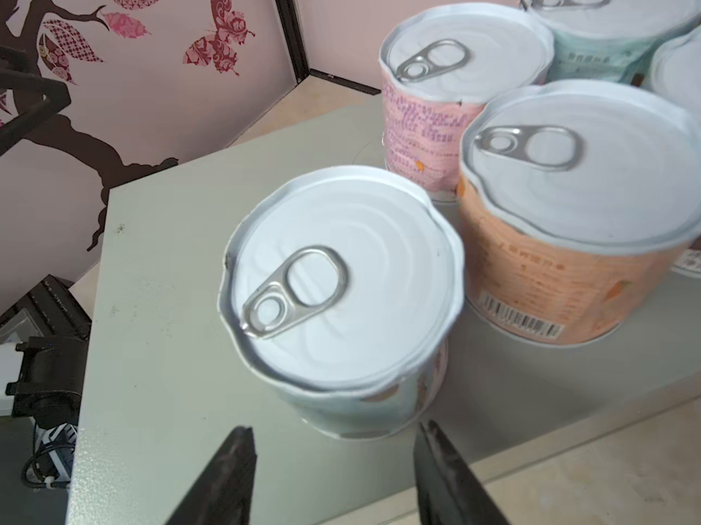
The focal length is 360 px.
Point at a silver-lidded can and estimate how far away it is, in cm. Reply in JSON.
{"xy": [342, 283], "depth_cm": 10.5}
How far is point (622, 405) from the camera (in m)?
0.130
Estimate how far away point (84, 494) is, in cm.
14.4
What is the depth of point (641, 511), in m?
0.368
